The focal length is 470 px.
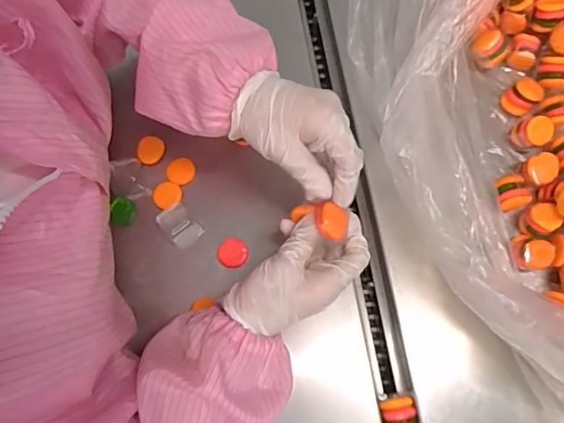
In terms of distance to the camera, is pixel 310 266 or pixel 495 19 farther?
pixel 495 19

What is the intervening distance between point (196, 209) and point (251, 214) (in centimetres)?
5.7

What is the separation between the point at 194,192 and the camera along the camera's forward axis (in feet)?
1.603

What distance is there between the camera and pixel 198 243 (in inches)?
18.46

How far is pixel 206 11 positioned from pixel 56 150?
0.159 metres

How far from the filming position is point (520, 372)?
0.436 metres

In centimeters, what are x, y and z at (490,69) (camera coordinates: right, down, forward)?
(22.4, -15.3, 51.1)

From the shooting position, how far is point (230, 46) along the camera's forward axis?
0.340m

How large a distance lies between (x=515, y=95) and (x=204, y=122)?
32.7cm

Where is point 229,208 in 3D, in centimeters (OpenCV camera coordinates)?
(-5.3, -0.3, 48.3)

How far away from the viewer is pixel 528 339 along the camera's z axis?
369 mm

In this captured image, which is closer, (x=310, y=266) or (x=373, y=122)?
(x=310, y=266)

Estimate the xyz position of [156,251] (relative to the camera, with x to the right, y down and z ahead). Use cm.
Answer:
(-12.4, 4.0, 46.7)

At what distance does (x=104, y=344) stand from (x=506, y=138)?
418 millimetres

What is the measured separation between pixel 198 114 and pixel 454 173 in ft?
0.793

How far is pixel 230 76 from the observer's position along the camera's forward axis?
339mm

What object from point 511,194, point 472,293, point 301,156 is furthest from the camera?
point 511,194

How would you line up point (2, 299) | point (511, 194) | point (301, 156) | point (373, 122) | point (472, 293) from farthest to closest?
1. point (373, 122)
2. point (511, 194)
3. point (472, 293)
4. point (301, 156)
5. point (2, 299)

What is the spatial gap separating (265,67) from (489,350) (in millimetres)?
331

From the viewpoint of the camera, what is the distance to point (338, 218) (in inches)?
14.69

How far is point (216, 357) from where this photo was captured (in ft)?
1.082

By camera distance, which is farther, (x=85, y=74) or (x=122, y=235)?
(x=122, y=235)

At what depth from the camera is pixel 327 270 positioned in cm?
36.4
